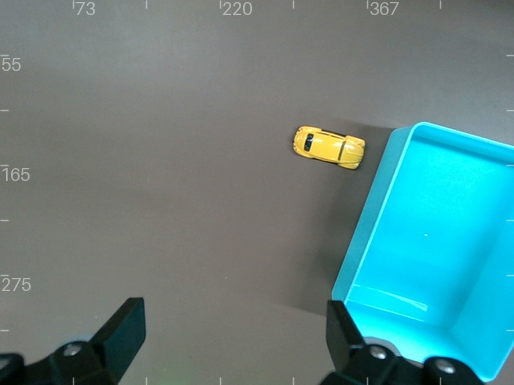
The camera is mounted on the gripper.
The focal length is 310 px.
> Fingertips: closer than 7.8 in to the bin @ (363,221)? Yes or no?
no
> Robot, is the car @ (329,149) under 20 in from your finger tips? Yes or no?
yes
